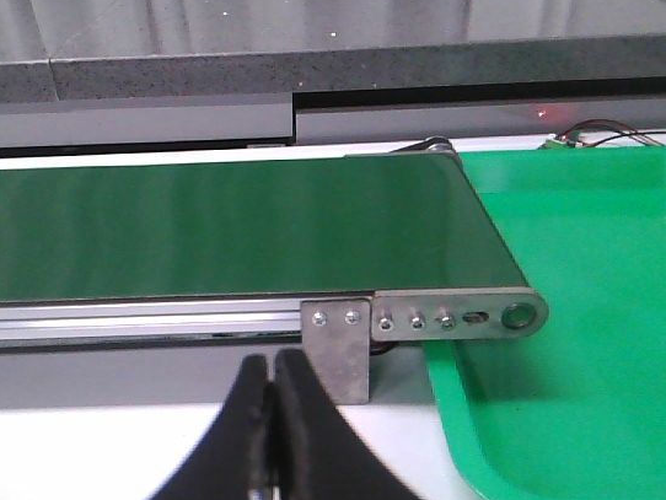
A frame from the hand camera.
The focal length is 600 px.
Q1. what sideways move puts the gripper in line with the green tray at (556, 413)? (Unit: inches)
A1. 5.5 in right to line up with the green tray at (556, 413).

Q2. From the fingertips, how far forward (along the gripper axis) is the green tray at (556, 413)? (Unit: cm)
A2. Around 15.6 cm forward.

